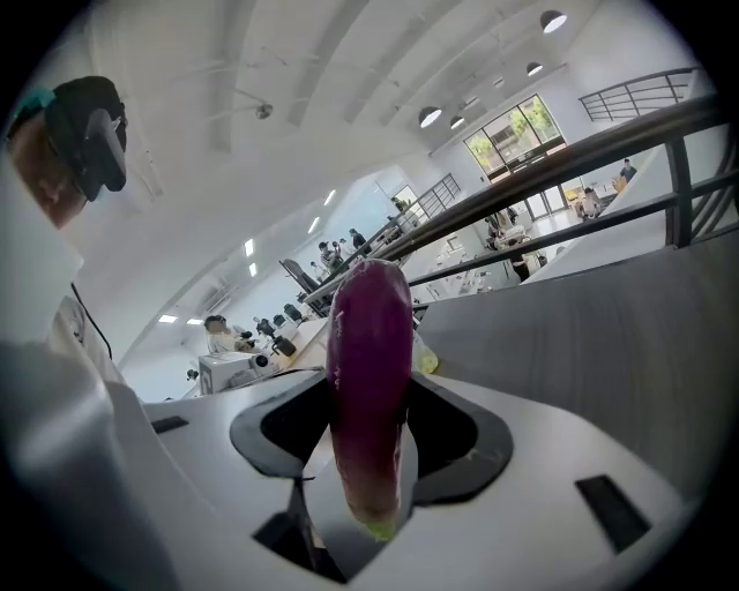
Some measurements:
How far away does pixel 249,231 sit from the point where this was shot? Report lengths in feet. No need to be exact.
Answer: 6
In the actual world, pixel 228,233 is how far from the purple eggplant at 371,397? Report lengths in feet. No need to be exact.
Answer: 8
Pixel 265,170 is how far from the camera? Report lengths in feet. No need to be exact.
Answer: 7
